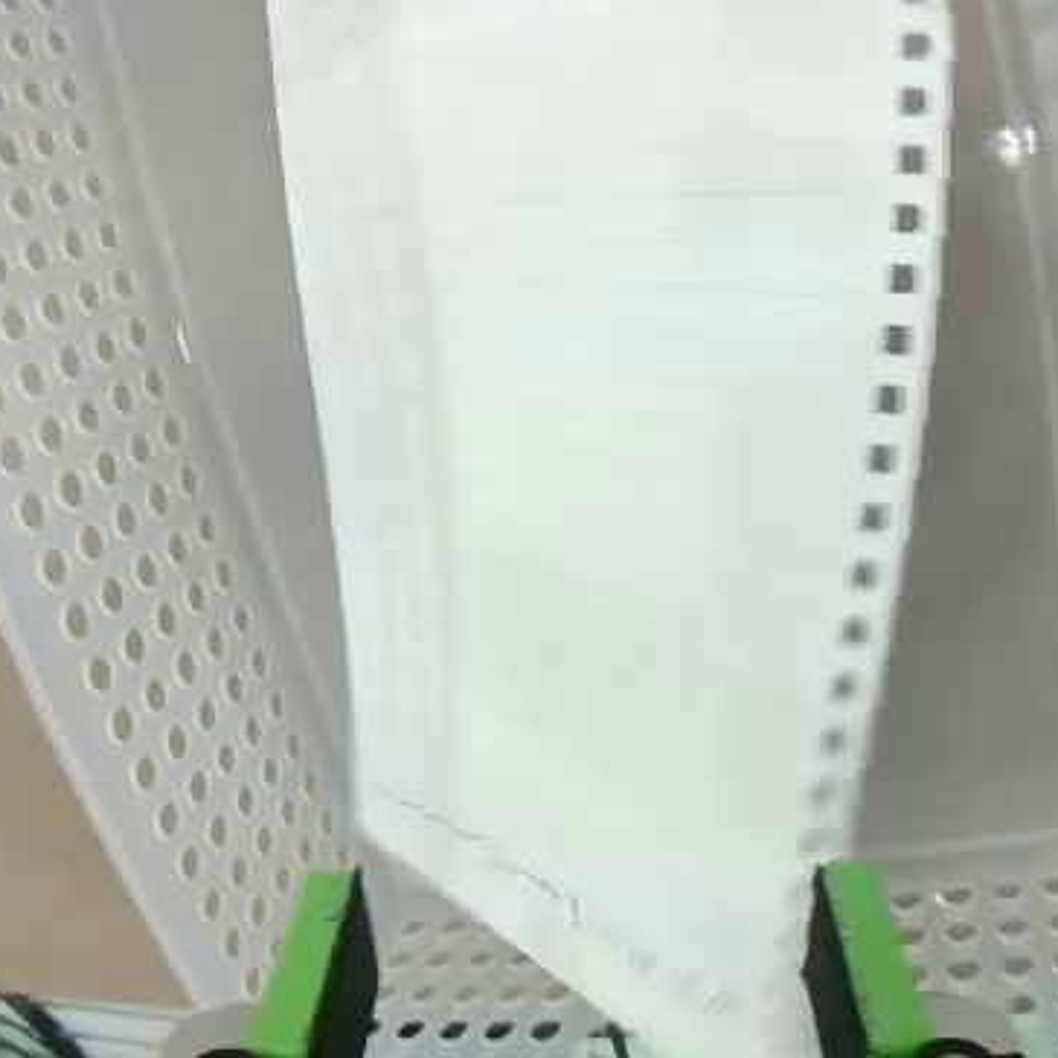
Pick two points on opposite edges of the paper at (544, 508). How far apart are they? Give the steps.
Actual size ≈ 12.7 cm
Edges: (332, 508), (905, 508)
Apparent size = 905 - 332 = 573 px
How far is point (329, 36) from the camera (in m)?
0.186
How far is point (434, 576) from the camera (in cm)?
24.0
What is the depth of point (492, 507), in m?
0.229
